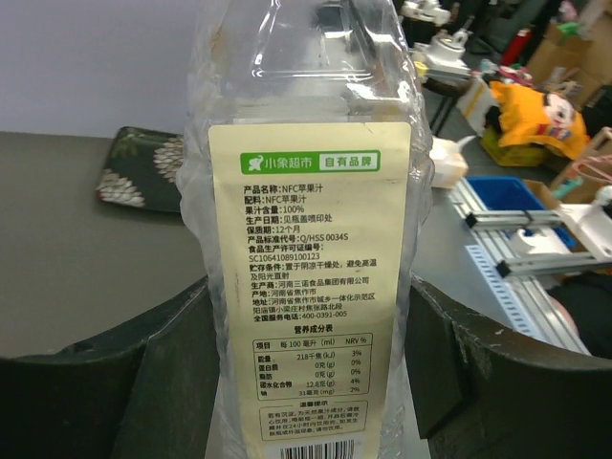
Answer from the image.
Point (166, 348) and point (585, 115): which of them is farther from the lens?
point (585, 115)
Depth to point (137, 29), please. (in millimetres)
585
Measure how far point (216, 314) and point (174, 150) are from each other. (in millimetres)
626
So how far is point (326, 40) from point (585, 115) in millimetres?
3690
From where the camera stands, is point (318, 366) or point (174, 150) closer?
point (318, 366)
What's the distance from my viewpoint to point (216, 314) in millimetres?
118
